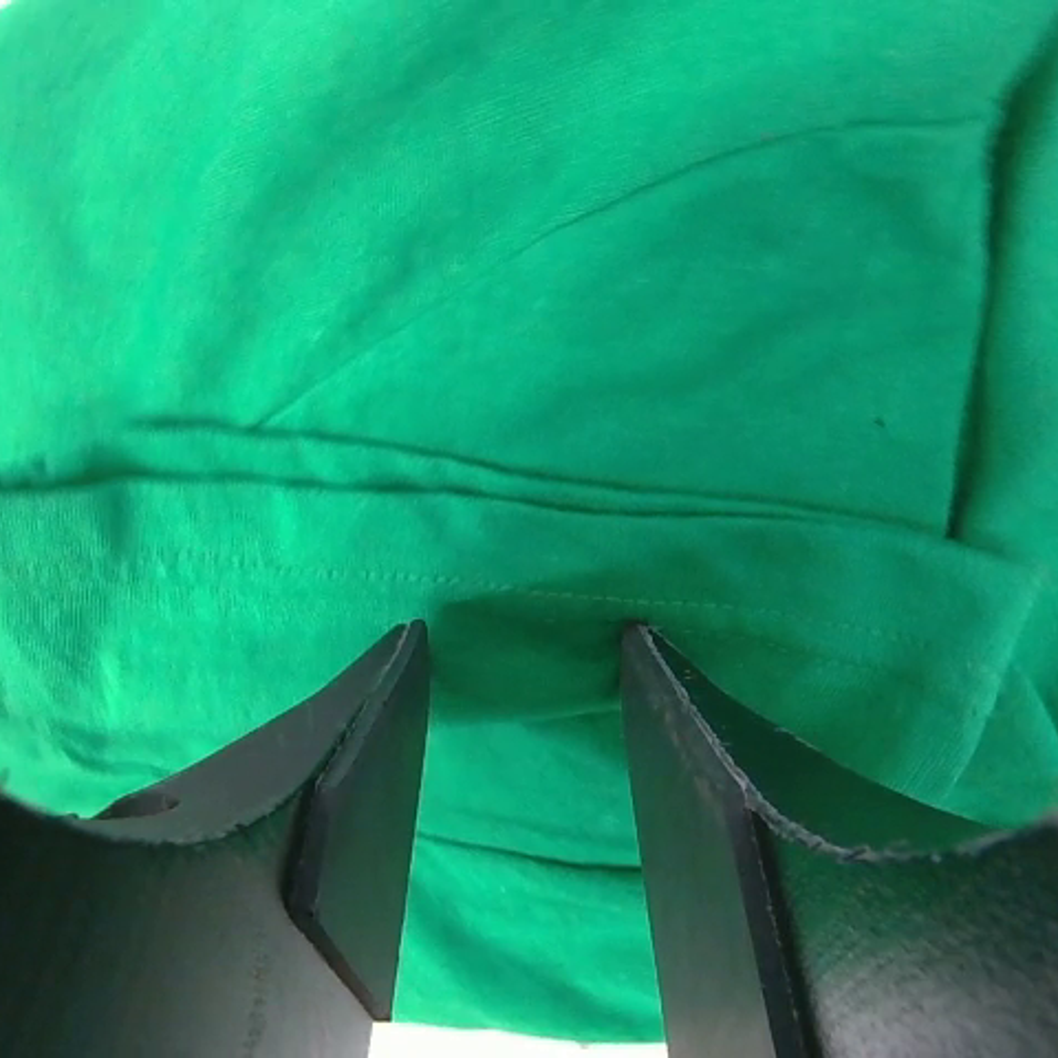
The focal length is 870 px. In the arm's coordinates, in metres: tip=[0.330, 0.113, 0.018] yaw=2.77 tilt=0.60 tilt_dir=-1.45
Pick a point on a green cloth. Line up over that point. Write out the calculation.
Green cloth: at (770, 329)
Going straight down, the gripper lands at: (523, 647)
Error right in the image ≈ 0.036 m
Error up in the image ≈ 0.054 m
Image right, in the arm's axes = (cos(yaw), sin(yaw)) = (cos(2.77), sin(2.77)) = (-0.932, 0.363)
Image up, in the arm's axes = (-sin(yaw), cos(yaw)) = (-0.363, -0.932)
Move = error right · image right + error up · image up = 0.036 · (-0.932, 0.363) + 0.054 · (-0.363, -0.932) = (-0.053, -0.037) m
Goal = tip + move = (0.330, 0.113) + (-0.053, -0.037) = (0.277, 0.076) m
Length of the move = √((-0.053)² + (-0.037)²) = 0.065 m
Already lined up (within 0.02 m)? 0.065 ≥ 0.02, so no
